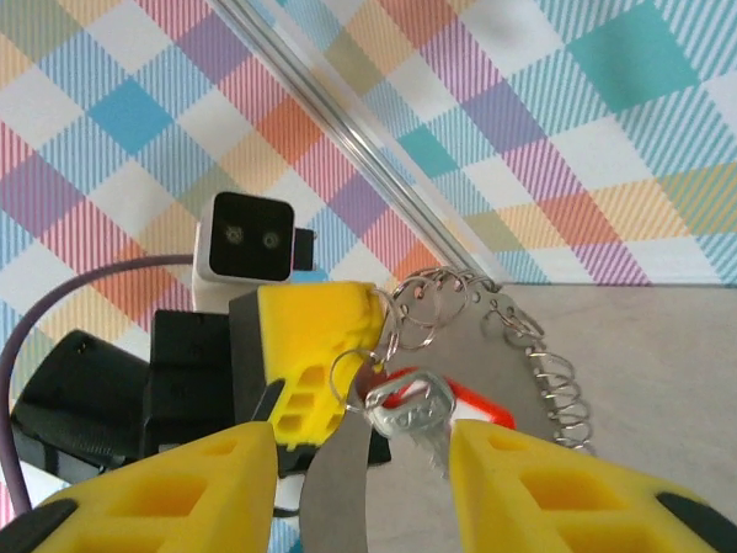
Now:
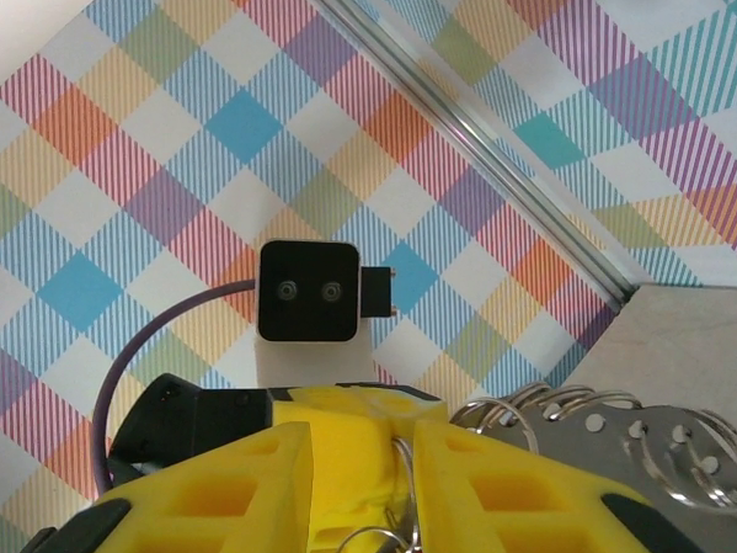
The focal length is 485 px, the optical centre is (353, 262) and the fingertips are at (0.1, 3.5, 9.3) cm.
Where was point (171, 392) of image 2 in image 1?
[87, 345]
